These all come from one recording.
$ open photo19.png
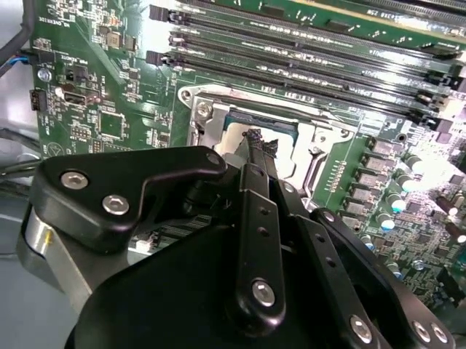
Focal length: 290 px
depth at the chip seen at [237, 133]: 16.7 centimeters.
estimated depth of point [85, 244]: 6.9 centimeters.
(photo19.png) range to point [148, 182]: 8.5 centimeters.
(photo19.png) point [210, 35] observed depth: 14.9 centimeters.
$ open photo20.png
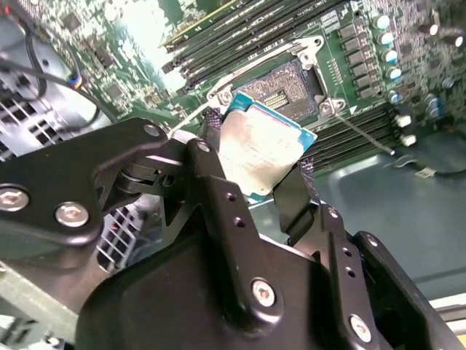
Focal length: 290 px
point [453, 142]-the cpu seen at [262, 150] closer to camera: The cpu seen at [262, 150].
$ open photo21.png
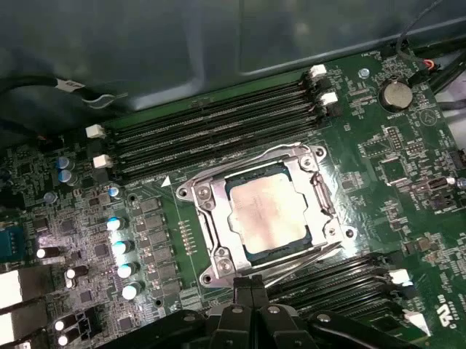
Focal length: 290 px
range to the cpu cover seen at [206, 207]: 18.4 centimeters.
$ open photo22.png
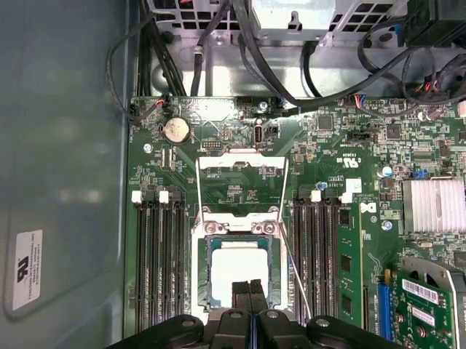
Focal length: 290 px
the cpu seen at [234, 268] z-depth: 22.1 centimeters.
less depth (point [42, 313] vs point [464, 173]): Point [42, 313].
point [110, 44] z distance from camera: 20.7 centimeters.
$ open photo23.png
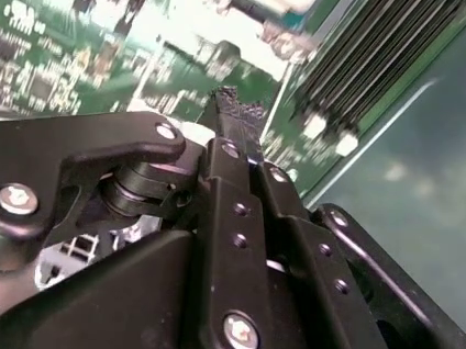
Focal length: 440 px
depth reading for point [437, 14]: 20.3 centimeters.
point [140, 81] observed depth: 22.1 centimeters.
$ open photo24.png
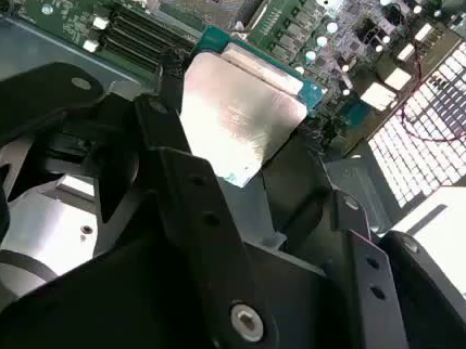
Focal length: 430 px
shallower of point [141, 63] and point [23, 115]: Point [23, 115].
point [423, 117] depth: 30.7 centimeters.
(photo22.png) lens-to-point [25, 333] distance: 11.8 centimeters.
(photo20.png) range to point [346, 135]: 26.0 centimeters.
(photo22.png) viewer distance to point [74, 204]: 15.7 centimeters.
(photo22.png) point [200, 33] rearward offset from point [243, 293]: 11.7 centimeters.
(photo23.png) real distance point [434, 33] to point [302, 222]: 14.9 centimeters.
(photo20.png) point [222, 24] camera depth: 21.2 centimeters.
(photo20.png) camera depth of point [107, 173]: 8.2 centimeters.
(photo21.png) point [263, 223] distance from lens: 18.2 centimeters.
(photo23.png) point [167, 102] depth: 23.0 centimeters.
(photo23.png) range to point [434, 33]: 20.7 centimeters.
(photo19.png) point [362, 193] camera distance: 17.3 centimeters.
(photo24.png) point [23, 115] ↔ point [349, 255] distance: 7.2 centimeters.
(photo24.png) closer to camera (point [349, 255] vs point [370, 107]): Point [349, 255].
